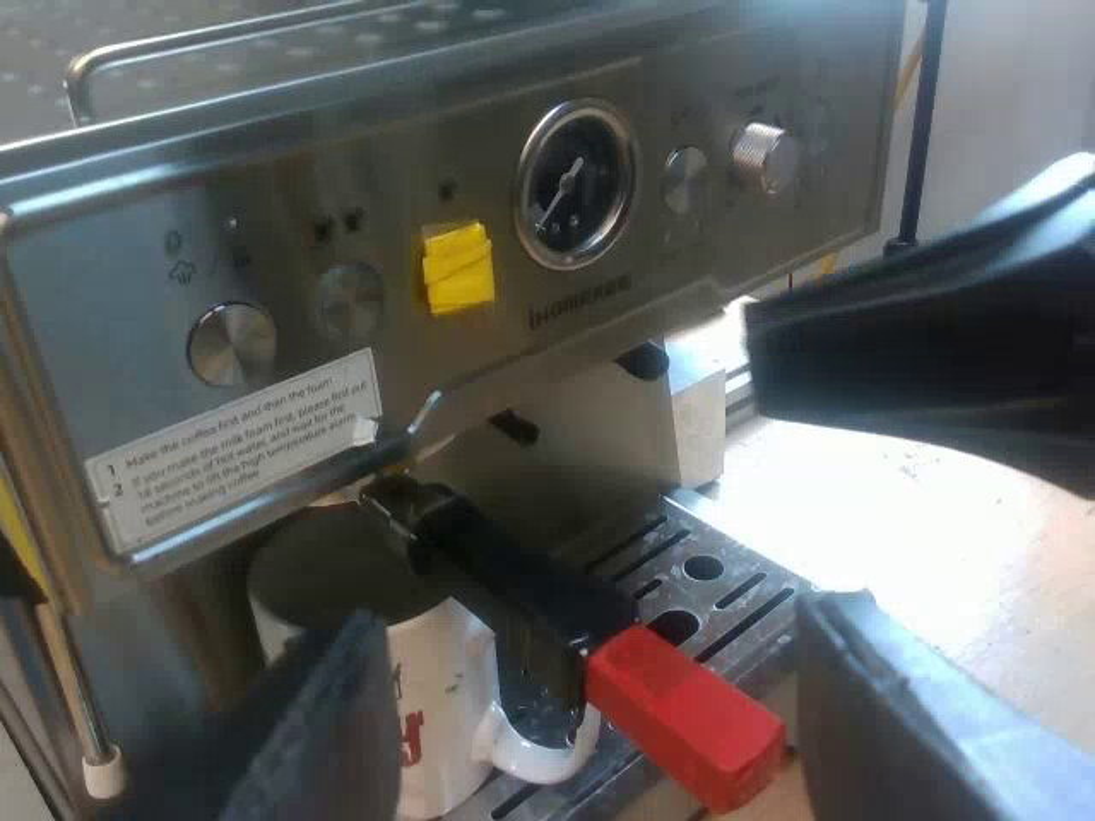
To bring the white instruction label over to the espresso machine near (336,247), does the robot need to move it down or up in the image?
up
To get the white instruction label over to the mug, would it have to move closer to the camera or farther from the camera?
farther
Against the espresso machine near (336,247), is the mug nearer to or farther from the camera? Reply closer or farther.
farther
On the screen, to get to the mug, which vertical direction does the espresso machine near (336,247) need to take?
down
